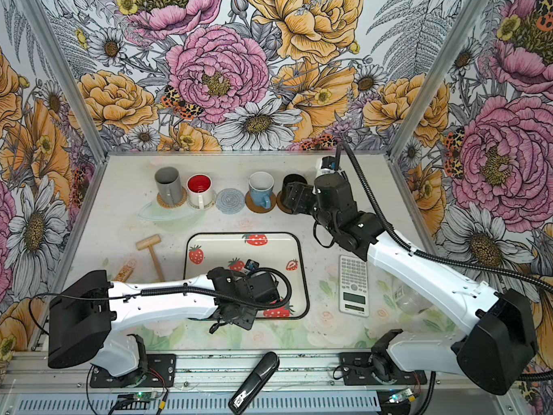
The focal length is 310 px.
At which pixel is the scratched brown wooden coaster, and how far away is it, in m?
(279, 197), 1.089 m
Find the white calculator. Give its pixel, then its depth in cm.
(354, 293), 86.5 cm
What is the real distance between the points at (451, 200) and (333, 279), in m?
0.455
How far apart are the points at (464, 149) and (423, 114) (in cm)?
24.3
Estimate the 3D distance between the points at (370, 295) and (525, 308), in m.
0.476
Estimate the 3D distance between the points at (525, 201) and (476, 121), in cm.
26.1
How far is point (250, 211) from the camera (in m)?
1.069
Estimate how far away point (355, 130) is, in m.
1.214
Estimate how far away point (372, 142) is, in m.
1.271
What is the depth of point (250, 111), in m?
1.141
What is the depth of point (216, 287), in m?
0.545
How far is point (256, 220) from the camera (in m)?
1.036
